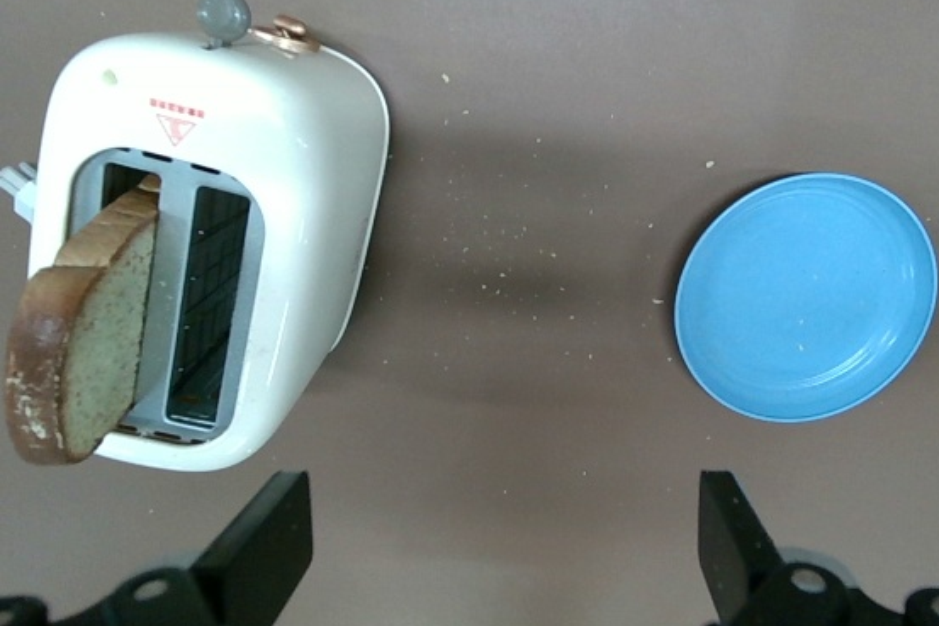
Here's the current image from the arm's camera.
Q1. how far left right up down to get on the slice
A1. left by 18 centimetres, then up by 2 centimetres

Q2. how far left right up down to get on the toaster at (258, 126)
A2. left by 12 centimetres, then up by 10 centimetres

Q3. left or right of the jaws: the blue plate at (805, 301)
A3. right

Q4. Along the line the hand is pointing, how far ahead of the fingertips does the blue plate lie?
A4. approx. 34 centimetres

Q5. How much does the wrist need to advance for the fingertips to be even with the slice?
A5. approx. 9 centimetres

